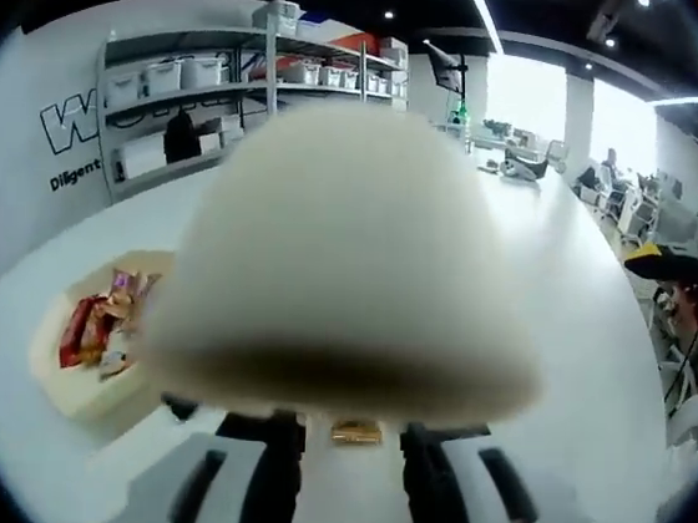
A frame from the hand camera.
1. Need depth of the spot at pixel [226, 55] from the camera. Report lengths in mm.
Depth: 1852 millimetres.
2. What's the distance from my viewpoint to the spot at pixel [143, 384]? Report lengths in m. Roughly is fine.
It's 0.12 metres away.
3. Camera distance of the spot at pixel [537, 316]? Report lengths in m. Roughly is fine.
About 0.19 metres.
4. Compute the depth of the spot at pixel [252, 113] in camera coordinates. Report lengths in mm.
I'd say 2351 millimetres.
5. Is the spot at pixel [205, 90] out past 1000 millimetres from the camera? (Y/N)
Y
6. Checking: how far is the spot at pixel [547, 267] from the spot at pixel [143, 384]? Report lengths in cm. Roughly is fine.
roughly 41 centimetres
